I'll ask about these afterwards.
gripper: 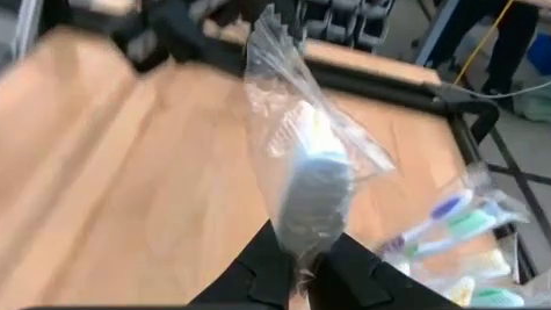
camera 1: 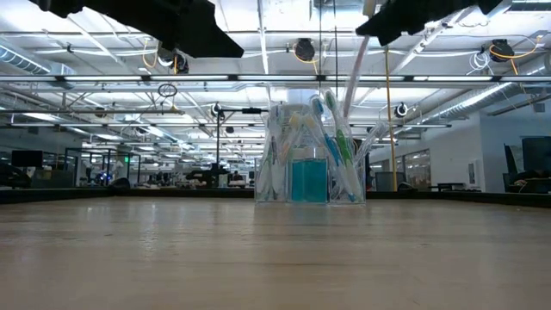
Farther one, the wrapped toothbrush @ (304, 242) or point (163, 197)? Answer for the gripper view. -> It's point (163, 197).
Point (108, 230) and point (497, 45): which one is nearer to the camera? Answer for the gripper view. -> Point (108, 230) is closer.
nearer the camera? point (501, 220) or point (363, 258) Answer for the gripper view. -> The nearer one is point (363, 258).
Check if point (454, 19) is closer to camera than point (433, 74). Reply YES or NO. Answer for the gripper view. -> NO
